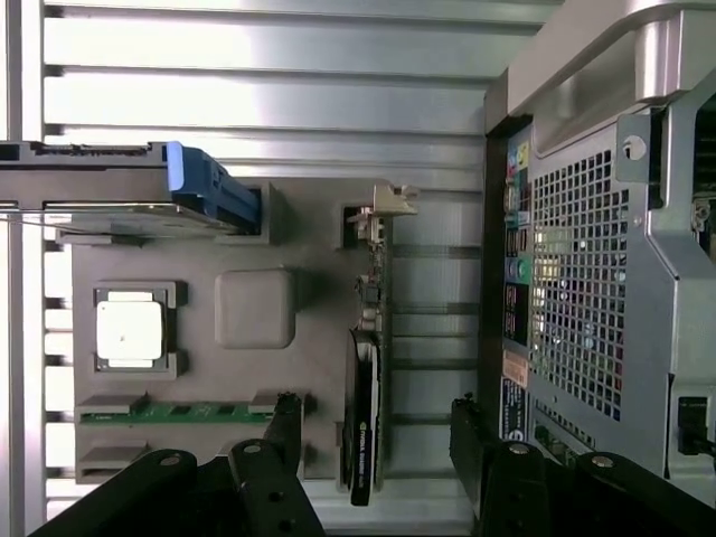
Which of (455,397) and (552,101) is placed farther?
(455,397)

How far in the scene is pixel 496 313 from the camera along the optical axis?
297 mm

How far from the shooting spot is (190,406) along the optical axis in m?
0.294

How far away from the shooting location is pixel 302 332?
30.4 centimetres

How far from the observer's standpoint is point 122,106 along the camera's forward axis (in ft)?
0.998

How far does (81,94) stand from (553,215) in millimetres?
318

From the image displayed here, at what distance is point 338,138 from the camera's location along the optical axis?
0.308 m

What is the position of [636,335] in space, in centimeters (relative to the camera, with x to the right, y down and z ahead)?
(10.4, 2.3, 16.3)

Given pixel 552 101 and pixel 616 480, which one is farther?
pixel 552 101

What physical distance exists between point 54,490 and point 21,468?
2.7 cm

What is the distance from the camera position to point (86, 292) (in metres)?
0.296

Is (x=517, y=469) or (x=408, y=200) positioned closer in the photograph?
(x=517, y=469)

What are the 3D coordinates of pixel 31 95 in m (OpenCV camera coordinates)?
(-0.225, -0.123, 0.301)

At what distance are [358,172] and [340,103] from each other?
50 mm

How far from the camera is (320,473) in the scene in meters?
0.309

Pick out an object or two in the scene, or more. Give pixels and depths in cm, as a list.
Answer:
- gpu (366, 392): 23.0 cm

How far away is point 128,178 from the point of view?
5.89 inches

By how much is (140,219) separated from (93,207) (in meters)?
0.032
